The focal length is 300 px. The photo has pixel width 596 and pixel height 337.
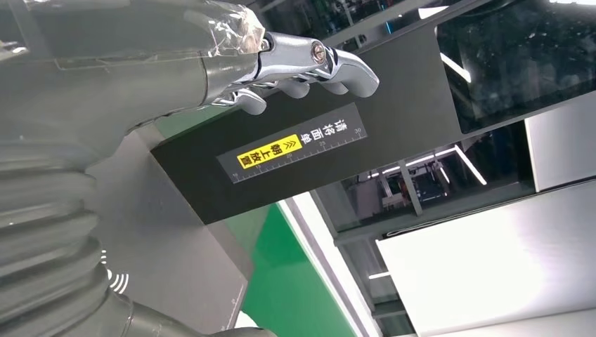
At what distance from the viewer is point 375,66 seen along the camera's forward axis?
33.5cm
